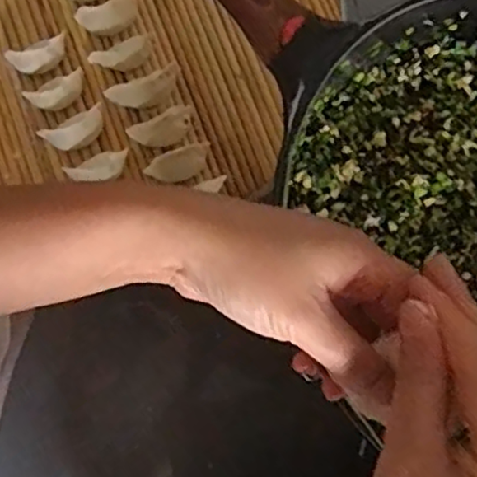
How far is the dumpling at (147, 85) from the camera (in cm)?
57.3
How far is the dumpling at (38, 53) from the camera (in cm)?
56.6
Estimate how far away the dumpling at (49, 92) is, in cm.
56.5
